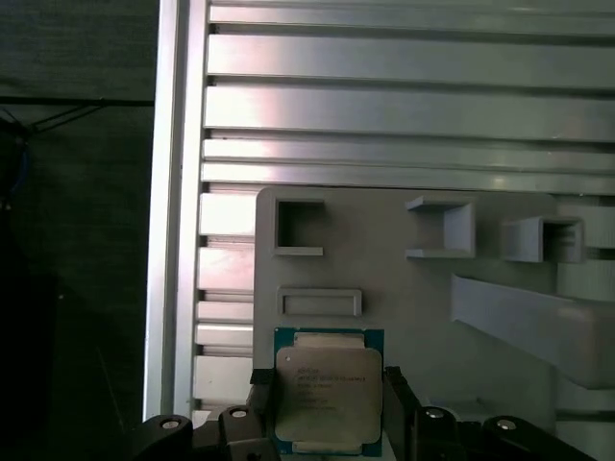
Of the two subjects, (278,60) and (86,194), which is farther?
(86,194)

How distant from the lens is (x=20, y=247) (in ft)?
3.715

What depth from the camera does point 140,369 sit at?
1117 mm

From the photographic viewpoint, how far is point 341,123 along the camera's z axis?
282mm

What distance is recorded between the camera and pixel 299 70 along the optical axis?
0.930 feet

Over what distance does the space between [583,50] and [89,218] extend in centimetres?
121.2

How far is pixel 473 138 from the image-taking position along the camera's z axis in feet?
0.927

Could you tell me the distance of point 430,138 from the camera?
283mm

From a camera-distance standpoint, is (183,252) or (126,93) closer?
(183,252)

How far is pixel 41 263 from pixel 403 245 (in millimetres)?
1216

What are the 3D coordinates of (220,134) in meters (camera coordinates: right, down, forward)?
(-0.064, -0.075, 0.286)

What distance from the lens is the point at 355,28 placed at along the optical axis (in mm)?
285

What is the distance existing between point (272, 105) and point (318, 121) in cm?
3.6

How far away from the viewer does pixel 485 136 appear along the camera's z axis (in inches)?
11.11

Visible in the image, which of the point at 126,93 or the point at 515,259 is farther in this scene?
the point at 126,93

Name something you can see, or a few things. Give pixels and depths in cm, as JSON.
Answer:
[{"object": "cpu", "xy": [327, 389], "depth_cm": 15.1}, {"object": "grey fixture", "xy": [414, 279], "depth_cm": 27.2}]

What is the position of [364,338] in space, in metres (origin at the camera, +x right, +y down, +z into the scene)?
(0.025, 0.044, 0.162)

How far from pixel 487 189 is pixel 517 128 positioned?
2.04 inches
